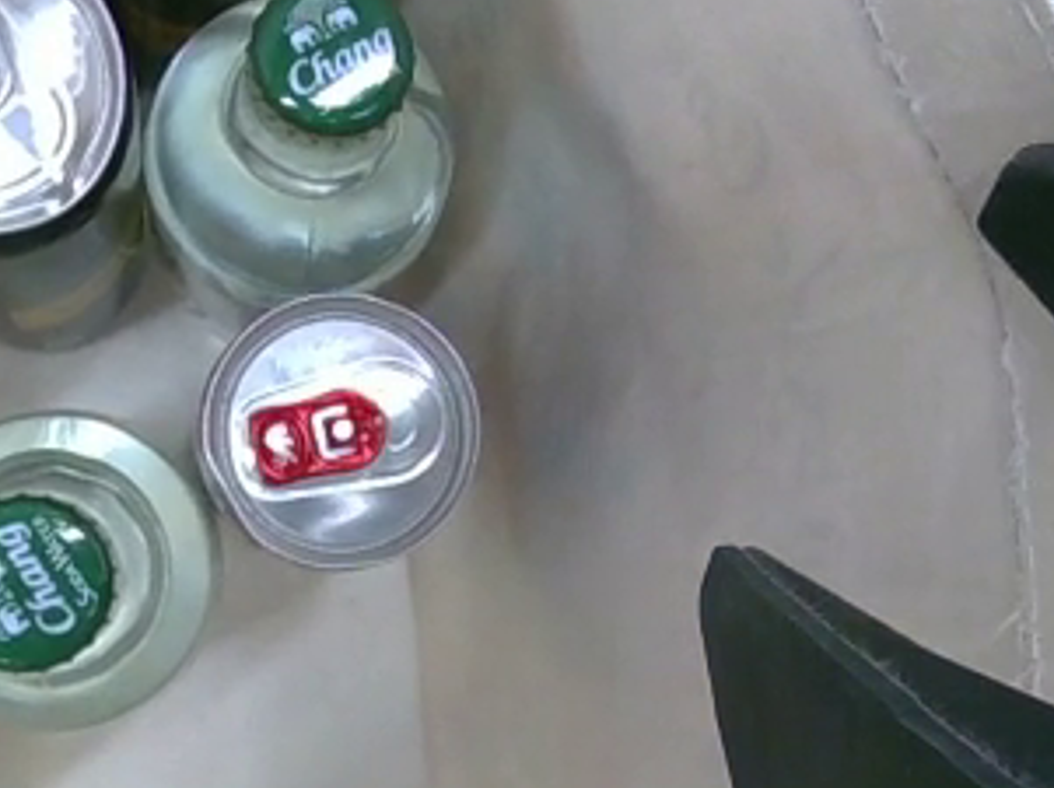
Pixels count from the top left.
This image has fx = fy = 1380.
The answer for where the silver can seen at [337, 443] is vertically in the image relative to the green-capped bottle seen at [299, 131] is down.
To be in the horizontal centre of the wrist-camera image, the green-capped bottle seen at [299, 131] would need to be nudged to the right.
